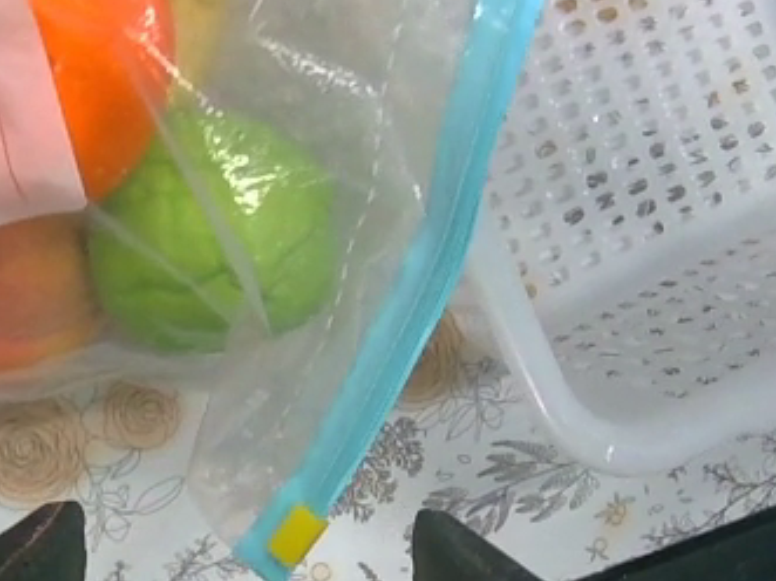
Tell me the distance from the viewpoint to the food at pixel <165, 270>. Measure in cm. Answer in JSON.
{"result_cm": 22.3}
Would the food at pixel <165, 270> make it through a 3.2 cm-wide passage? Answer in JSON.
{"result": false}
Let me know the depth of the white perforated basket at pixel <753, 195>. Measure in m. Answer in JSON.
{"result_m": 0.382}
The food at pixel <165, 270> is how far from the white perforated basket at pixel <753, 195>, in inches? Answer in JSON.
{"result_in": 11.3}
